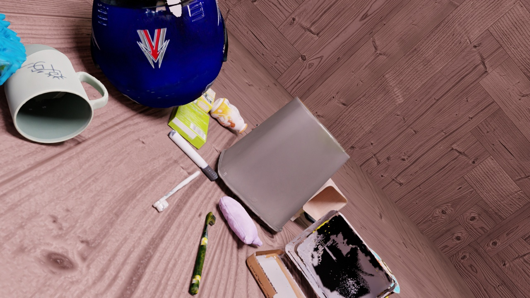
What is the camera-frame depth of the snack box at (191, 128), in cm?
86.1
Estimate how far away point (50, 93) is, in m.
0.438
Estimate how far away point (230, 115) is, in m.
1.018
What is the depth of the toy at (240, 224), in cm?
68.0
